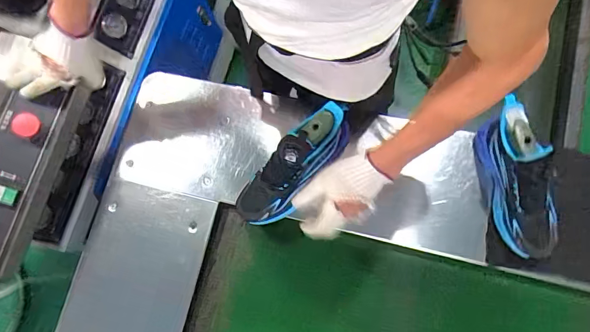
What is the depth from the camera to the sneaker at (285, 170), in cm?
70.5
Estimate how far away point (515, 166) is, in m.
0.637
